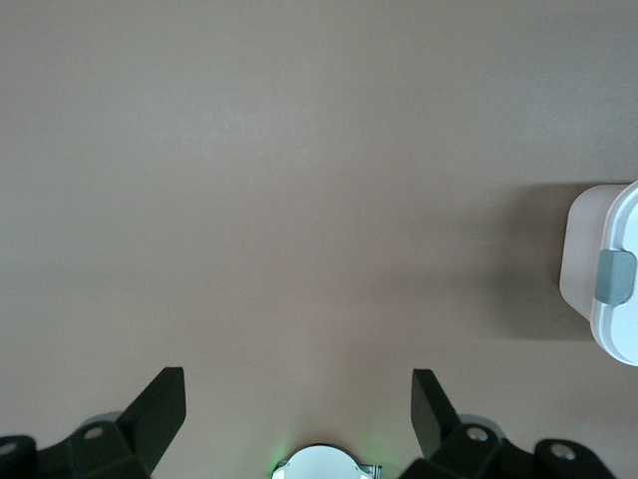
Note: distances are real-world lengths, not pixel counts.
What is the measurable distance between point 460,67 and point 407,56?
0.08m

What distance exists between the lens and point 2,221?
66.6cm

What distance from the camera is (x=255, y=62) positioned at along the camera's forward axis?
0.58m

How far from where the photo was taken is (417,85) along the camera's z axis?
0.58 meters

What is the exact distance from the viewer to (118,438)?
103 millimetres

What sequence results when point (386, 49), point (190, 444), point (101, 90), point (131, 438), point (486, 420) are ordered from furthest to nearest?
point (190, 444)
point (486, 420)
point (101, 90)
point (386, 49)
point (131, 438)

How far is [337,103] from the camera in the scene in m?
0.59

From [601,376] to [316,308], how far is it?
0.50 metres

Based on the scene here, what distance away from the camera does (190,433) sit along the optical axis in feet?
2.39

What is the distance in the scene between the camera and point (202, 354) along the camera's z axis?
693mm

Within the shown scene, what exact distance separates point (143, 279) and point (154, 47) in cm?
37.8

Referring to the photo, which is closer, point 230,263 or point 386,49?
point 386,49

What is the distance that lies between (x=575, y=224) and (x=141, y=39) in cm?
71.3

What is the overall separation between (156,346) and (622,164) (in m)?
0.82

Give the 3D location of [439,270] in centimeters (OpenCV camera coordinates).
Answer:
(19.2, 4.4, 63.3)

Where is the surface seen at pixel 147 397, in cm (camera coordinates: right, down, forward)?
(-5.7, 5.0, 12.5)

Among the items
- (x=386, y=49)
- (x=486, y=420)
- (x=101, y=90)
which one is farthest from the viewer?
(x=486, y=420)

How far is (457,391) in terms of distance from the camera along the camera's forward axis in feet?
2.22

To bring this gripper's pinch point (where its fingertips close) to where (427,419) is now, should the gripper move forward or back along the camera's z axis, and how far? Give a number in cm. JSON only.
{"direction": "back", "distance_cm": 3.8}

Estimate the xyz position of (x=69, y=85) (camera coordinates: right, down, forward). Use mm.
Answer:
(-404, -253, 611)

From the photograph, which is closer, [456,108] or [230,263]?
[456,108]

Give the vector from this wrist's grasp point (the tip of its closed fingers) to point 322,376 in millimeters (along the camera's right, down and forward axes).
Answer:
(11, 174, 522)

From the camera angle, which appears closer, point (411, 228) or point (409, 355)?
point (411, 228)

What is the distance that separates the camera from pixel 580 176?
0.59 meters

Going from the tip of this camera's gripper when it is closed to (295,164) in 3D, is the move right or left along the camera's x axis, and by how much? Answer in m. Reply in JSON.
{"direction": "left", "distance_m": 0.032}

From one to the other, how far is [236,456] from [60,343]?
1.284ft

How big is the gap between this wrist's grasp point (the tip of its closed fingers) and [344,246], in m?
0.48
